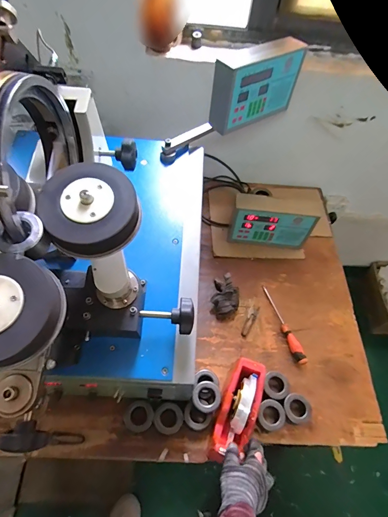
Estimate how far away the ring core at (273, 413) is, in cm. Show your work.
Edge pixels: (271, 399), (271, 431)
True size across the line of sight ~ 7.3 cm
Size in pixels = 431 - 399 = 32 px
Focal length ~ 310 px
Distance from the camera = focal length * true size / size in pixels = 310 * 7.3 / 32 = 70.7 cm
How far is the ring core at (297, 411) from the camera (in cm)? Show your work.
Edge pixels: (296, 393), (296, 425)
True size across the line of sight ~ 7.1 cm
Size in pixels = 425 - 393 = 32 px
Distance from the camera = focal length * true size / size in pixels = 310 * 7.1 / 32 = 68.8 cm
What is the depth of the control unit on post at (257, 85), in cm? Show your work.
Edge pixels: (213, 128), (306, 45)
True size across the line of sight ~ 29.3 cm
Size in pixels = sqrt((306 - 213)**2 + (128 - 45)**2) = 125 px
Distance from the camera = focal length * true size / size in pixels = 310 * 29.3 / 125 = 72.7 cm
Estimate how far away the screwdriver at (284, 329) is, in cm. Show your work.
Edge pixels: (264, 286), (304, 364)
True size across the line of sight ~ 23.1 cm
Size in pixels = sqrt((304 - 264)**2 + (364 - 286)**2) = 88 px
Distance from the camera = focal length * true size / size in pixels = 310 * 23.1 / 88 = 81.4 cm
